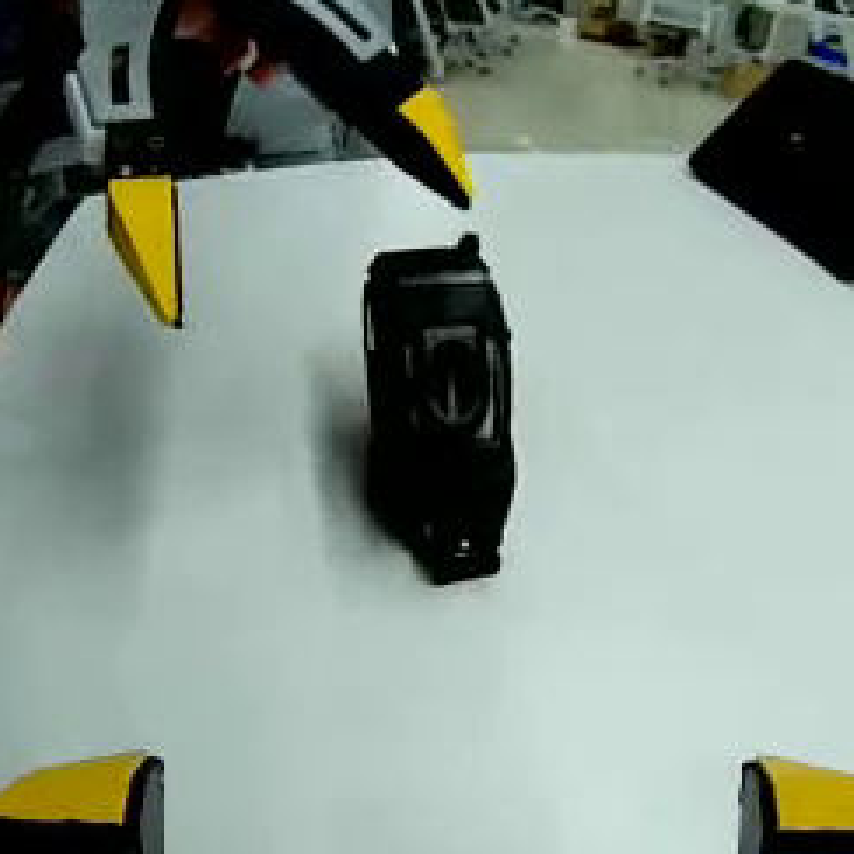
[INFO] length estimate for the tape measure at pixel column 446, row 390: 11 centimetres
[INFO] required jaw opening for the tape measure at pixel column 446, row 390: 5 centimetres
